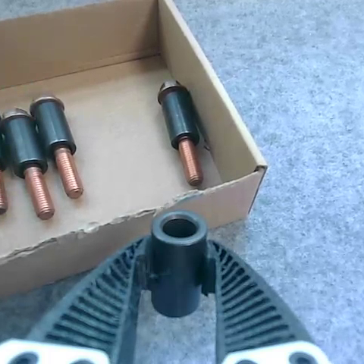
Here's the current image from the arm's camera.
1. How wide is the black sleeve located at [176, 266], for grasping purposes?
2.1 centimeters
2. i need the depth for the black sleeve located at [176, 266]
11.3 centimeters
